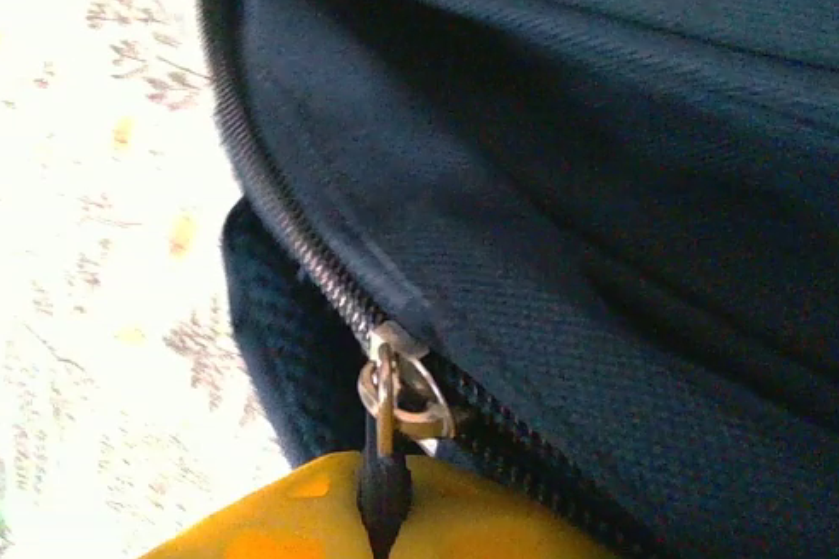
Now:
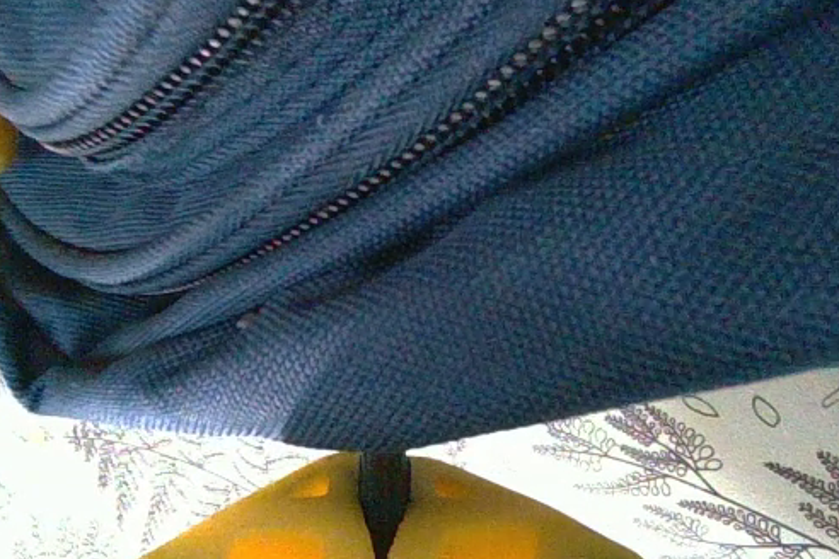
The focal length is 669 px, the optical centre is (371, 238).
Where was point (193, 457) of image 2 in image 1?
hidden
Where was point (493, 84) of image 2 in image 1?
moved
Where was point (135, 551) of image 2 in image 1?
[221, 450]
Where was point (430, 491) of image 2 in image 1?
on the gripper
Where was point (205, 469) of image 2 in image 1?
hidden
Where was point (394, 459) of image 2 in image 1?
on the gripper
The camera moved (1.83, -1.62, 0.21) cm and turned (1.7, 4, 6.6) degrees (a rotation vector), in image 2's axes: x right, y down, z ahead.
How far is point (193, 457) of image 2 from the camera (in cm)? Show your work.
In image 1: hidden, so can't triangulate
Depth ≈ 18.7 cm
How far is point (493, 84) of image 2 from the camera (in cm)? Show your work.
In image 1: it moved, so can't triangulate
Depth ≈ 6.9 cm
